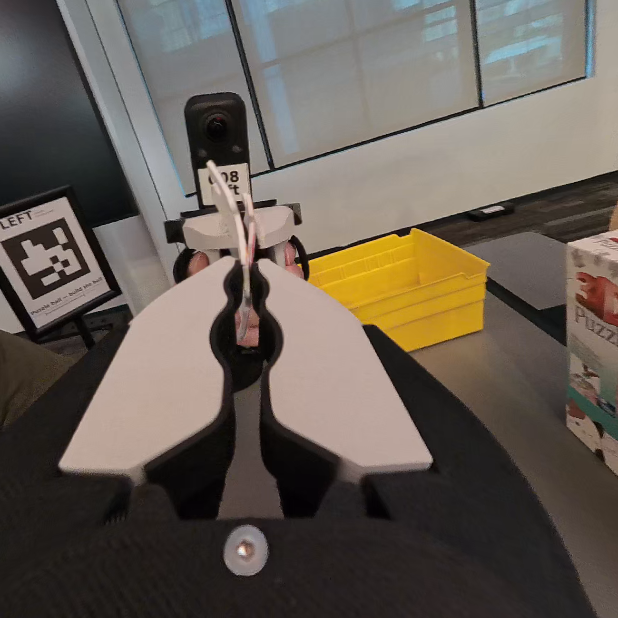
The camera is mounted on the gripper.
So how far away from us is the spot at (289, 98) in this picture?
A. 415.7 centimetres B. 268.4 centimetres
B
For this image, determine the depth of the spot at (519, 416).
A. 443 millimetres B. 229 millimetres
A
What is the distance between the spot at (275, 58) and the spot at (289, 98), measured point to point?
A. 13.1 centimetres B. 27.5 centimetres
B
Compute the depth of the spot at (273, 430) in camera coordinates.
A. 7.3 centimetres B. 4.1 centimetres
A
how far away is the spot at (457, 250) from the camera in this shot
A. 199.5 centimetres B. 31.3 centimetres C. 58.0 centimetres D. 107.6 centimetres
C
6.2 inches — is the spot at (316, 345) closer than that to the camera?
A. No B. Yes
B
